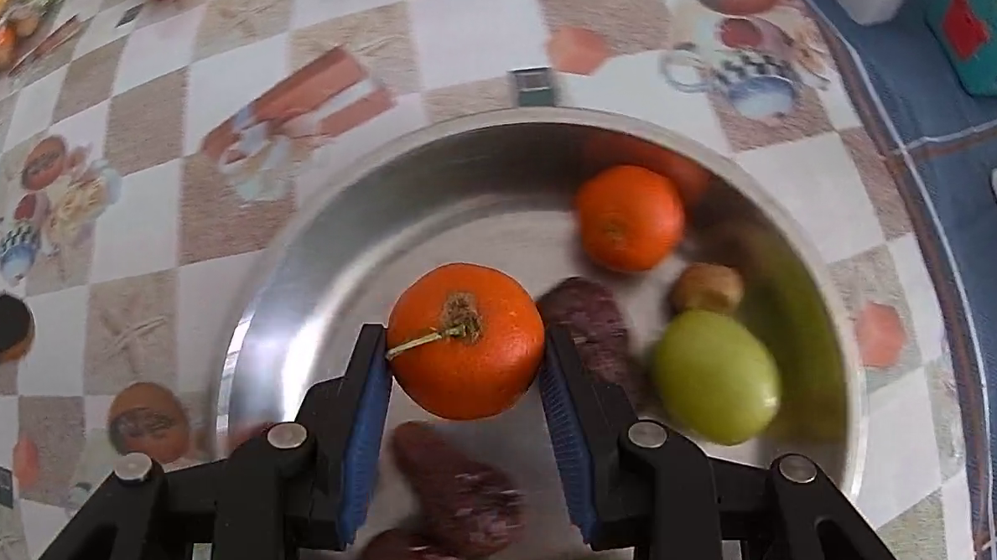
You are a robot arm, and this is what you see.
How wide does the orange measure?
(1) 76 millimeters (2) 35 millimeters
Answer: 2
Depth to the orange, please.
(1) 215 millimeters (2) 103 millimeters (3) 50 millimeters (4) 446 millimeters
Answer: 2
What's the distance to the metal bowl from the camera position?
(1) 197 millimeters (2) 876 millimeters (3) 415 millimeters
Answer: 1
